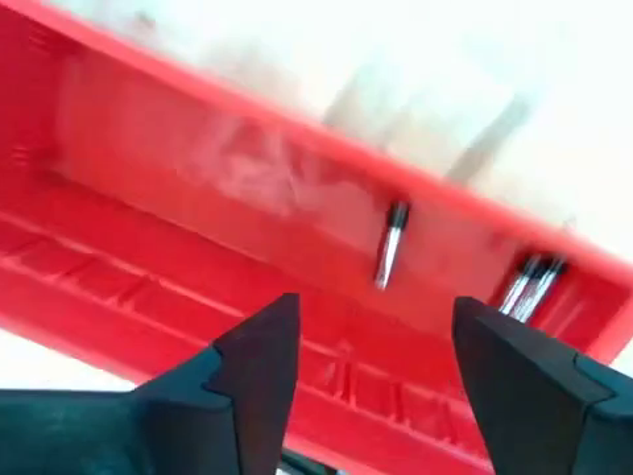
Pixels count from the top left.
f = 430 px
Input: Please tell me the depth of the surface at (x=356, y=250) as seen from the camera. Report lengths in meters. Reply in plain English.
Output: From where the picture was taken, the surface at (x=356, y=250) is about 0.221 meters away.
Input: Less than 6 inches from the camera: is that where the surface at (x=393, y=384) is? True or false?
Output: False.
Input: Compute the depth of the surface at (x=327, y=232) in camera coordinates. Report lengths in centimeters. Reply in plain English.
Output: The surface at (x=327, y=232) appears at a camera distance of 22.0 centimeters.
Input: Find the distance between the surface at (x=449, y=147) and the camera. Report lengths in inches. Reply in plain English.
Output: The camera is separated from the surface at (x=449, y=147) by 7.8 inches.
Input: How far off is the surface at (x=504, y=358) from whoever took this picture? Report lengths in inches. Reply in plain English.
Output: Relative to the camera, the surface at (x=504, y=358) sits at a depth of 3.0 inches.
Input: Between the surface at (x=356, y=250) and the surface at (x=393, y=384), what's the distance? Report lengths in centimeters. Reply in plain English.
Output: A straight line from the surface at (x=356, y=250) to the surface at (x=393, y=384) would be 7.0 centimeters long.
